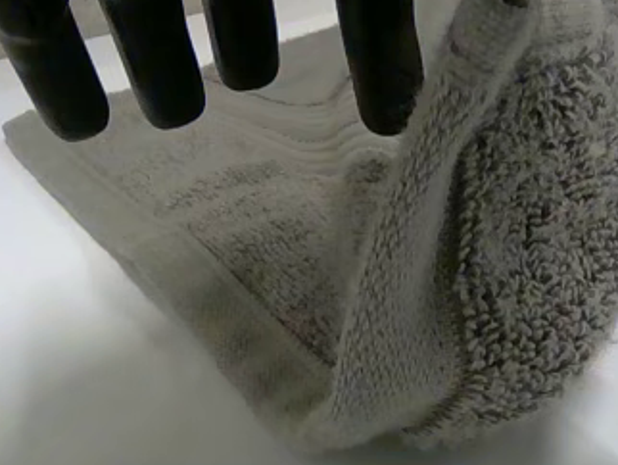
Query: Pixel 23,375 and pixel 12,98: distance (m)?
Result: 0.318 m
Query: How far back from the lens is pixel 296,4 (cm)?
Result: 65.8 cm
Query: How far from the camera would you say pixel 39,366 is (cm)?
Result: 20.4 cm
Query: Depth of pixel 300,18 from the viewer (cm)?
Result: 60.8 cm
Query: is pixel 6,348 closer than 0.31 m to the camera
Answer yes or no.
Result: Yes
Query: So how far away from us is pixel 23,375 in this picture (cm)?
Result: 20.1 cm
